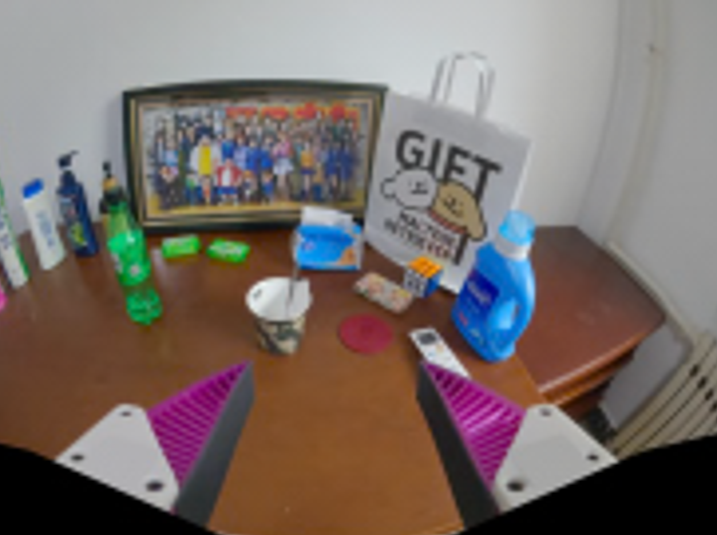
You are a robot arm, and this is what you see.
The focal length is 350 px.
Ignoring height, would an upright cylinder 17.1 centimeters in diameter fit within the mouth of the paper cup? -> Nope.
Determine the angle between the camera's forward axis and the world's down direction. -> Roughly 54°.
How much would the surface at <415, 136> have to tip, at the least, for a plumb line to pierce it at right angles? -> Roughly 88°.
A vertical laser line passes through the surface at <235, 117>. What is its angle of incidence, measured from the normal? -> Roughly 76°.
